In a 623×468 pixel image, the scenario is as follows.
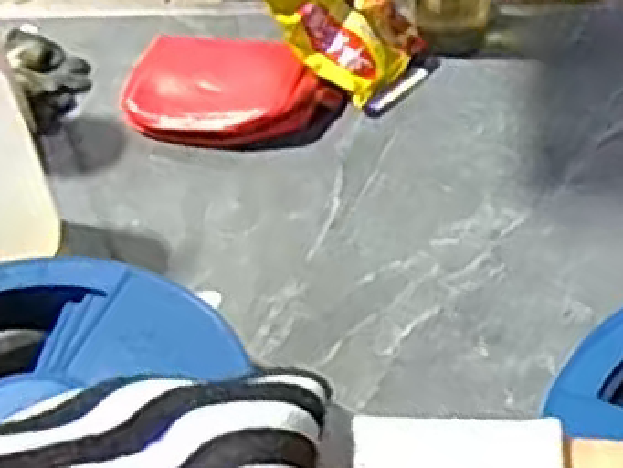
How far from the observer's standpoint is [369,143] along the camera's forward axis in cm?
112.7

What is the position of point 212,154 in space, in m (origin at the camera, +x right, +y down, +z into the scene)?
(-0.094, -0.076, 1.143)

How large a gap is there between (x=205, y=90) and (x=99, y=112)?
0.137 m

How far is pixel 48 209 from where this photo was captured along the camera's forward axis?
1087 millimetres

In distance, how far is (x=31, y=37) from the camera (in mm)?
1288

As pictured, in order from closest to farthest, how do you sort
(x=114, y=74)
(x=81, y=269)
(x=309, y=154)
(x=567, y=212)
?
(x=81, y=269) < (x=567, y=212) < (x=309, y=154) < (x=114, y=74)

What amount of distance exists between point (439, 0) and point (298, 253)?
0.330 metres

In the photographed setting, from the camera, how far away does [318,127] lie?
3.760 feet

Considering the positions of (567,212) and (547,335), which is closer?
(547,335)

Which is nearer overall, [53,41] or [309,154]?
[309,154]

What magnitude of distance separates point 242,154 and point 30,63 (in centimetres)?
26.9

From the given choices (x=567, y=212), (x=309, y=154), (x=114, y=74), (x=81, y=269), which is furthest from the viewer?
(x=114, y=74)

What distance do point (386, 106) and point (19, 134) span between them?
357mm

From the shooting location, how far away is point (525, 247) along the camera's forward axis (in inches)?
39.21

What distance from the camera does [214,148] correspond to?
3.771 ft

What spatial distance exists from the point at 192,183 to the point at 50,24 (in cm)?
33.0

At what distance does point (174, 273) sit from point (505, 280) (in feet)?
0.926

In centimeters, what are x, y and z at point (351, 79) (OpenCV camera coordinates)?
(4.0, -15.1, 116.1)

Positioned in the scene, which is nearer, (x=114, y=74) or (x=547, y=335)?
(x=547, y=335)

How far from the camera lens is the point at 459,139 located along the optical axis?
1.111m

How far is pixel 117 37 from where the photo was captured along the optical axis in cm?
131.5

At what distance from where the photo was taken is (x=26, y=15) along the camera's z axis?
136.8 cm

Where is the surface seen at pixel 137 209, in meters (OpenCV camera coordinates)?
(-0.158, -0.022, 1.094)
